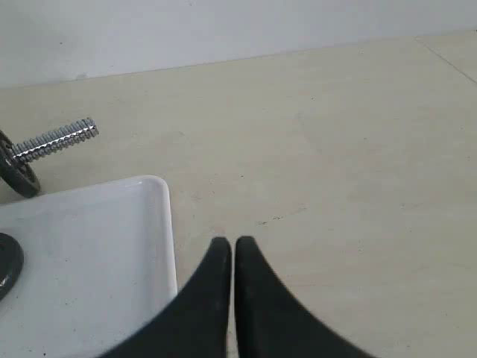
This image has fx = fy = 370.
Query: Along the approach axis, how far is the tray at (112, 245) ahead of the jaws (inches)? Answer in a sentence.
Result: The forward distance from the fingertips along the gripper's pointing direction to the tray at (112, 245) is 7.7 inches.
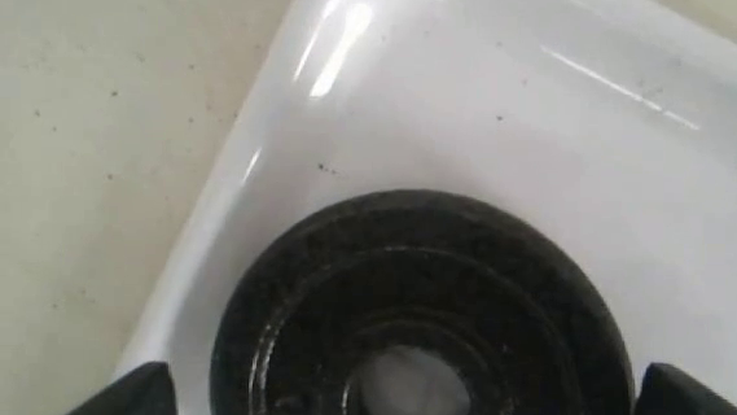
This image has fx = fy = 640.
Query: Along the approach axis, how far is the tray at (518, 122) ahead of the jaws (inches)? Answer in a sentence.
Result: The forward distance from the fingertips along the gripper's pointing direction to the tray at (518, 122) is 1.2 inches.
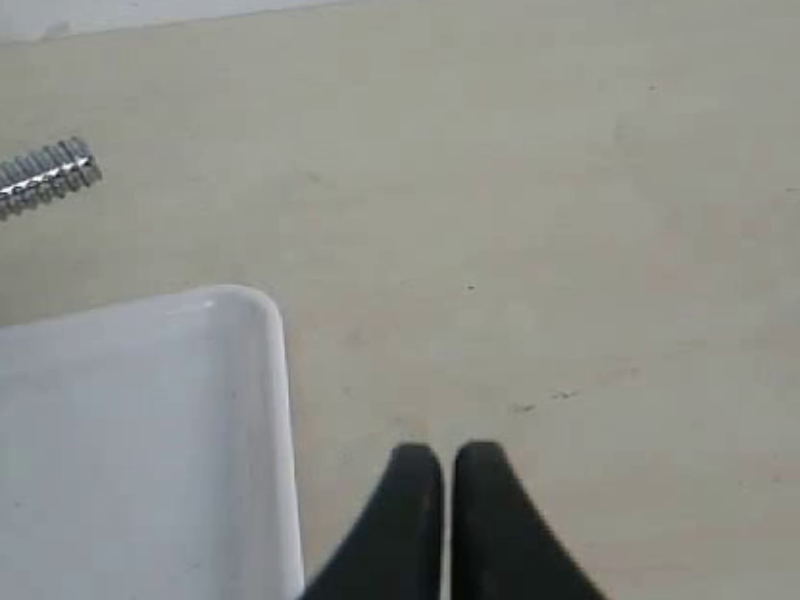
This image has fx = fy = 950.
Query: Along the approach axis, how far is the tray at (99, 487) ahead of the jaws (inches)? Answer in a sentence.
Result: The forward distance from the fingertips along the gripper's pointing direction to the tray at (99, 487) is 7.4 inches.
